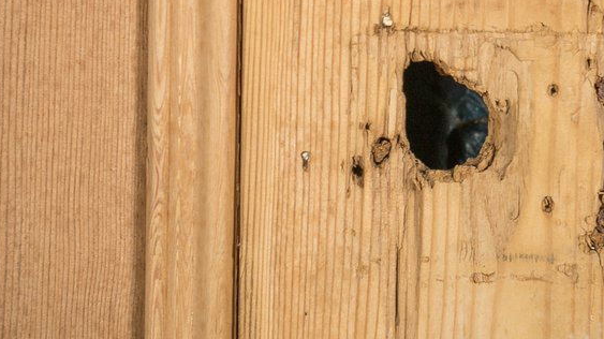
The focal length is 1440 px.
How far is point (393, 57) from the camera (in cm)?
36.6
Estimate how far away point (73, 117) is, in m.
0.370
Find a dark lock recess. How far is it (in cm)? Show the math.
Location: (442, 117)
Edges: (416, 60), (462, 163)
Size in the image = sqrt((462 - 416)^2 + (163 - 60)^2) = 113 px
Real size ≈ 3.1 cm
Distance from the camera = focal length * real size / size in the image = 1440 * 3.1 / 113 = 39.5 cm
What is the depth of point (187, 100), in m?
0.368
